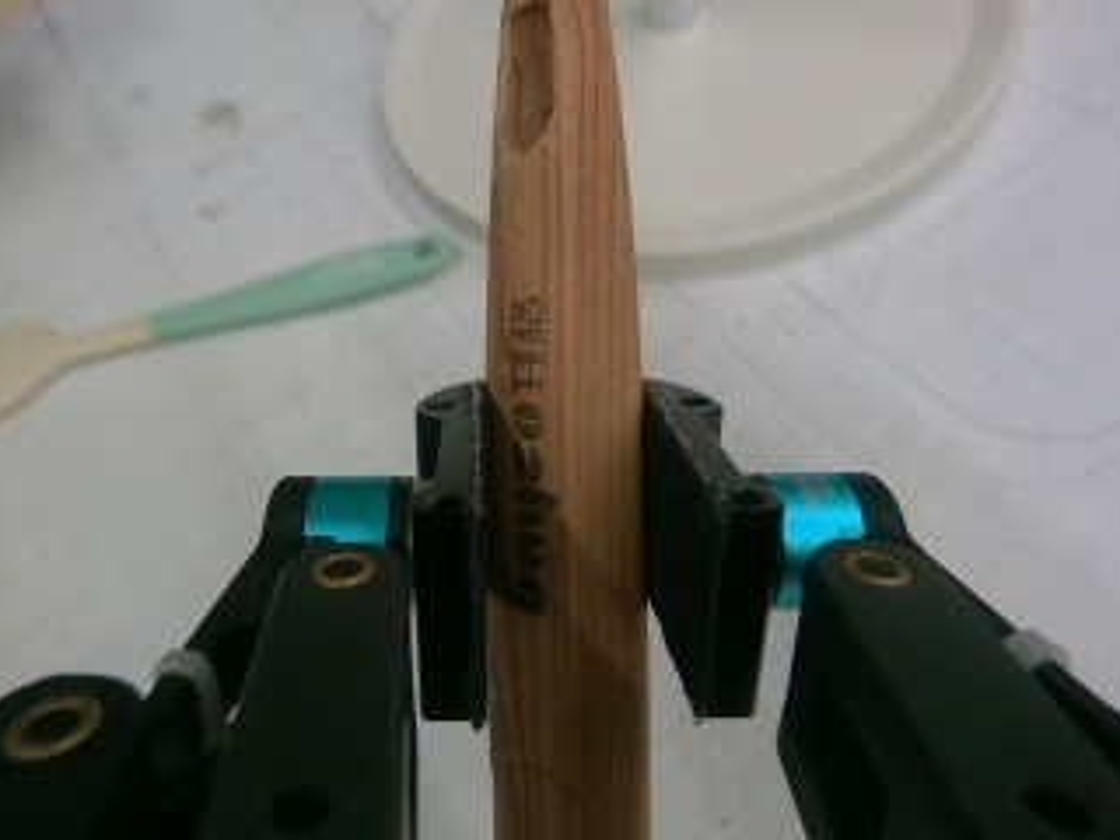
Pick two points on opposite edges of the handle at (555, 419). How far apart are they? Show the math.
Real size ≈ 1.8 cm
Opposite edges: (494, 421), (638, 418)
Apparent size = √((638 - 494)² + (421 - 418)²) = 144 px
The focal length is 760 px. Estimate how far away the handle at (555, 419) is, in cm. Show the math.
Distance = focal length · real size / apparent size = 760 · 1.8 / 144 = 9.5 cm
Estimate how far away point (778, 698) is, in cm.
16.2
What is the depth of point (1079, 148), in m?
0.210
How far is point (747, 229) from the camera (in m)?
0.210
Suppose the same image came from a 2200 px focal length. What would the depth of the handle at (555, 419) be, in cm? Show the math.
Distance = focal length · real size / apparent size = 2200 · 1.8 / 144 = 27.5 cm
